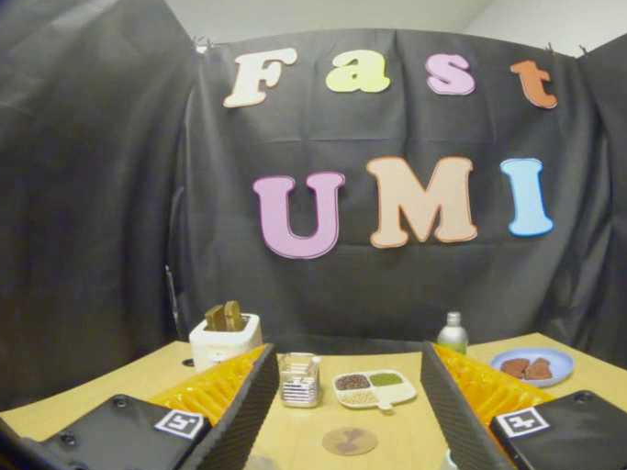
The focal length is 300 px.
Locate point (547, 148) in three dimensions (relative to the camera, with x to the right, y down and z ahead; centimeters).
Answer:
(83.8, -37.0, 80.9)

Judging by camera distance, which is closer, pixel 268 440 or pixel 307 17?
pixel 268 440

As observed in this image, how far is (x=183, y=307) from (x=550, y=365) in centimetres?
109.0

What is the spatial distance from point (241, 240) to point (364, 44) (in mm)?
987

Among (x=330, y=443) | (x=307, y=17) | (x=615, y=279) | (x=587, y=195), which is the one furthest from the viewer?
(x=307, y=17)

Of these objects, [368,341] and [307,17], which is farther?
[307,17]

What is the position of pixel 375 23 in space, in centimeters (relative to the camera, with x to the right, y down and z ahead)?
(26.9, -131.3, 121.2)

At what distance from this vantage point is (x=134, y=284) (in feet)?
2.491

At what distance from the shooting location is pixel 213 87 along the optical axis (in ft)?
3.303

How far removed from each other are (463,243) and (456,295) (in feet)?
0.605

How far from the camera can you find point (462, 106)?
2.902ft

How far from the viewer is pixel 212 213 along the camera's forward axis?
38.35 inches

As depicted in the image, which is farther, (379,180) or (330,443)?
(379,180)

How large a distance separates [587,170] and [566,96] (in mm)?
425

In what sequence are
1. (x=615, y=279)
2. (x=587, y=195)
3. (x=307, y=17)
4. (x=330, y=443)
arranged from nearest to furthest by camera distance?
1. (x=330, y=443)
2. (x=615, y=279)
3. (x=587, y=195)
4. (x=307, y=17)

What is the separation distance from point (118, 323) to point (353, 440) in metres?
0.675

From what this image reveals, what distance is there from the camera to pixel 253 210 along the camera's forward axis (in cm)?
96.6

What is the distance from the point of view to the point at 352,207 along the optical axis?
0.907 m

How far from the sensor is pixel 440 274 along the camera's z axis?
84.2 cm

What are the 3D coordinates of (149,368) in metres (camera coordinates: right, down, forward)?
(-0.450, 0.395, 0.631)

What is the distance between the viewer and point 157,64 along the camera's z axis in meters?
0.790

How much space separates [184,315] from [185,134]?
28.74 inches

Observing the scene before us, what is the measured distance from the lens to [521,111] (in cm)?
83.3
